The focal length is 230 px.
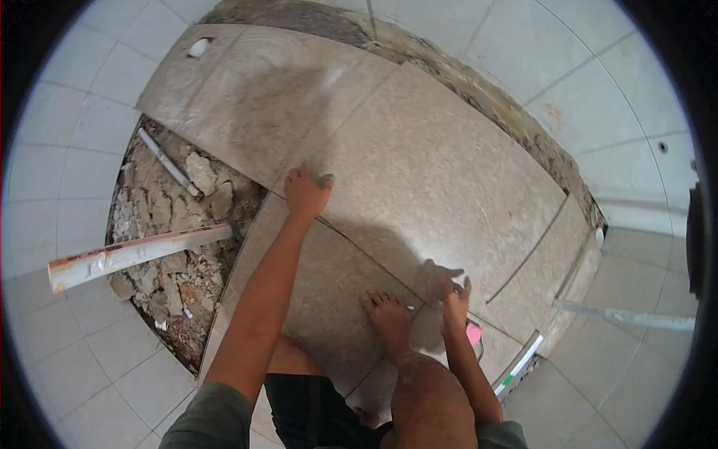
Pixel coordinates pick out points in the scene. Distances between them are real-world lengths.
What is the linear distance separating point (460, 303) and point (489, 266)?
0.21 m

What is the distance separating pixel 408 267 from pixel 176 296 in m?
1.00

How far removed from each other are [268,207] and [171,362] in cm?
94.0

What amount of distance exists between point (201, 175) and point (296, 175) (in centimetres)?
49.2

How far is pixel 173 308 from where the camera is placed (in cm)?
82.7

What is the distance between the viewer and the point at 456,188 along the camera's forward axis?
0.53 metres

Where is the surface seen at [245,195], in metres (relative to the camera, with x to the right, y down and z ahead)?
(-0.372, -0.160, 0.722)

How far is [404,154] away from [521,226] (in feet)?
1.29

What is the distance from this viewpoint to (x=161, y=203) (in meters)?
0.68

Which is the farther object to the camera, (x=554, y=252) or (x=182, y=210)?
(x=182, y=210)

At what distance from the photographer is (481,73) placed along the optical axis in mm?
521

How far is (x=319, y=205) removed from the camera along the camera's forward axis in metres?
0.46

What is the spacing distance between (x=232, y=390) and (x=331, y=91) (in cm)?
66.3

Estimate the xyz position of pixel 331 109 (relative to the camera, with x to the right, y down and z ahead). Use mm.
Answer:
(-57, -344, 529)

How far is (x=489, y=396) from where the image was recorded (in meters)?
0.30

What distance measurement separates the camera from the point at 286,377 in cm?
48.2

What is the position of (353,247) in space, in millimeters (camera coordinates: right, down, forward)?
(0, 13, 568)

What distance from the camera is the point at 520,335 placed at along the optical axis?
561 mm

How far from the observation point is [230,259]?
0.74 metres
